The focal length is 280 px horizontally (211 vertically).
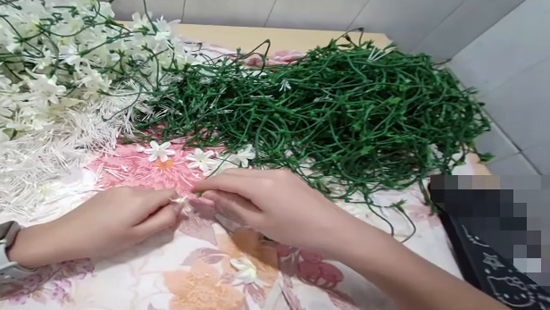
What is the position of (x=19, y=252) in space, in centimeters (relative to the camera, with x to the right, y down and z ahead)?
(-16.3, 8.2, 13.1)

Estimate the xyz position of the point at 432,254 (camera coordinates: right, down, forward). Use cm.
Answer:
(13.9, 12.7, 32.9)

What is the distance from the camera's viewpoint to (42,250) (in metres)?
0.139

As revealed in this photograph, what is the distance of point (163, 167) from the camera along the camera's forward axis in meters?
0.289

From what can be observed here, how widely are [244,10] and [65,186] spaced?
506 mm

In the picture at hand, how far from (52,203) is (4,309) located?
0.124 m

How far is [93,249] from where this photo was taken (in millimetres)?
158

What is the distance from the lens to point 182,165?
0.299m

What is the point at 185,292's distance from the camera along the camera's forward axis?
20.4 cm

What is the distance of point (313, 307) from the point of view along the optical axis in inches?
9.38

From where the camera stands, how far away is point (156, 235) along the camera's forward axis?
230 mm

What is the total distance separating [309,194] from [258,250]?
0.299 feet

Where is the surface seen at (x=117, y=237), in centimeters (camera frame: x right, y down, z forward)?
(-10.4, 7.5, 16.8)

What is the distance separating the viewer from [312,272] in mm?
262

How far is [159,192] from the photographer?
20.7cm

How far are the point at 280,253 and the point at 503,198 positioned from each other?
246mm

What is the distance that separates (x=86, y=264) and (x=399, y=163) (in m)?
0.354
